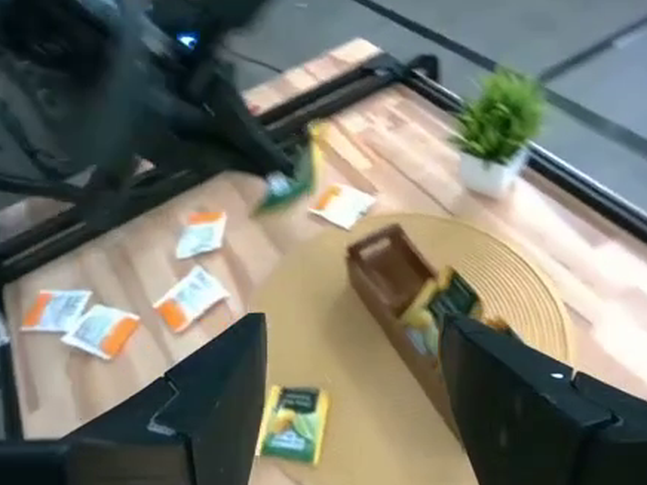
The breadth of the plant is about 2.9 inches.
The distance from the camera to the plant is 21.7 inches.
